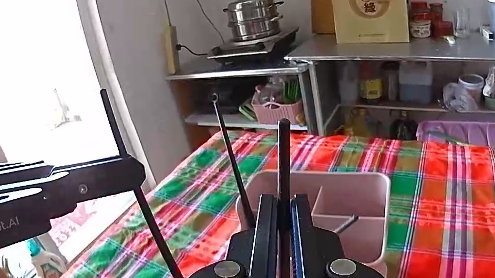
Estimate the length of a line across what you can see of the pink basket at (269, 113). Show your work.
Physical span: about 21.9 cm
Edge pixels: (255, 113), (303, 112)
Apparent span = sqrt((303 - 255)^2 + (113 - 112)^2) = 48 px
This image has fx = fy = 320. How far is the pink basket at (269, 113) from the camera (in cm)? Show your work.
Depth = focal length * physical span / apparent span = 320 * 21.9 / 48 = 146.0 cm
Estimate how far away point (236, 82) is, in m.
1.59
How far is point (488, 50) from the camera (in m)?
1.00
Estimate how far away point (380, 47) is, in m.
1.21
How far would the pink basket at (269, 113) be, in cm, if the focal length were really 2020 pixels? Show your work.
Depth = focal length * physical span / apparent span = 2020 * 21.9 / 48 = 921.6 cm
